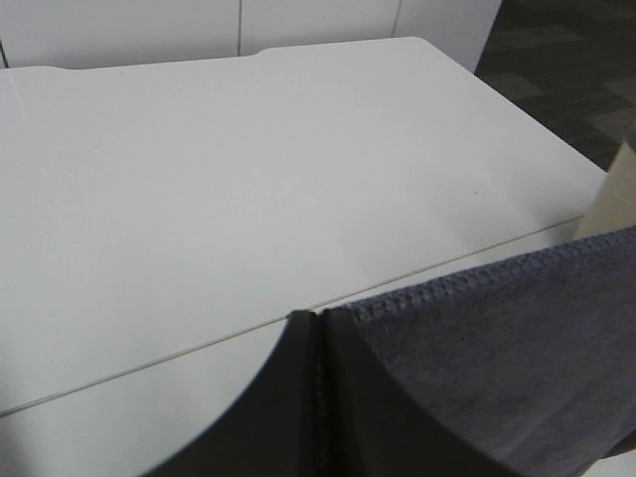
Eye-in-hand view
### Compute the depth of point (417,418) in camera coordinates. I need it in cm. Digits only.
7.3

### Determine the distance from point (467,29) to point (72,298). I need it in cm. Digits only.
117.1

### If I'm looking through this camera, how far away is point (245,327)? I need it in cm. Digits only.
50.8

